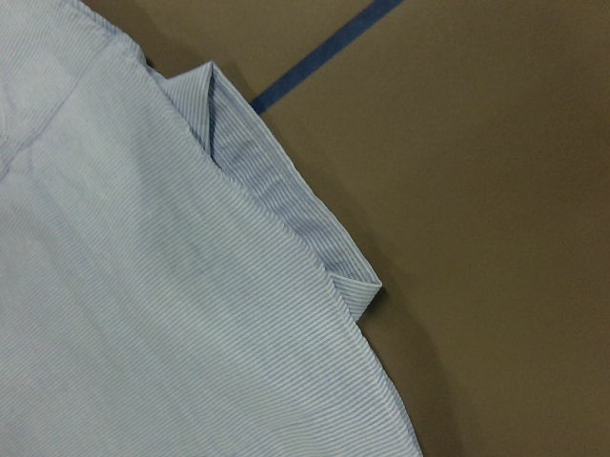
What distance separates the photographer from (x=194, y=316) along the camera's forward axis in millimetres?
275

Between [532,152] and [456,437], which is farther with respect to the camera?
[456,437]

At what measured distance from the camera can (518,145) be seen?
0.714ft

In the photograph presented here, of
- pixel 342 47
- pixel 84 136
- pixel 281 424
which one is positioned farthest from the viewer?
pixel 84 136

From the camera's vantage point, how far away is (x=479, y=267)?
0.755 ft

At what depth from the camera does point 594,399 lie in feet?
0.724

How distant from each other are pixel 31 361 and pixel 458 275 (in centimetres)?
32.0

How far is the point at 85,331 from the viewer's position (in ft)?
1.035

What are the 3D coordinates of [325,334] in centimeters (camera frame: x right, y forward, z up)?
(1.1, 24.3, -5.9)

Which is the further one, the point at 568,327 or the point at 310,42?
the point at 310,42

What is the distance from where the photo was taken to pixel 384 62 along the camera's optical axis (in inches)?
9.14

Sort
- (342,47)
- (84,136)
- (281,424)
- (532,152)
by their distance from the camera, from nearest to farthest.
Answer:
(532,152), (342,47), (281,424), (84,136)

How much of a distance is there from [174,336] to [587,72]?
270 millimetres

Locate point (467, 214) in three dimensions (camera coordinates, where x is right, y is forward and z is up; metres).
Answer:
(0.084, 0.229, 0.006)

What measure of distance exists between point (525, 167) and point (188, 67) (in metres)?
0.198

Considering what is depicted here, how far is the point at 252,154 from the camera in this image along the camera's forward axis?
0.259m

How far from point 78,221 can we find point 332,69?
192mm

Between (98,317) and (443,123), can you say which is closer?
(443,123)

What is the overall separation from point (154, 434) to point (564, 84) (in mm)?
328

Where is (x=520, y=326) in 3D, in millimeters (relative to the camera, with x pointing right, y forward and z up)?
(111, 227, -51)

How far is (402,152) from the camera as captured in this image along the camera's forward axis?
235 mm

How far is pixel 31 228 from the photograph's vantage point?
0.303m

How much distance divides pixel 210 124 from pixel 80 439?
0.847ft
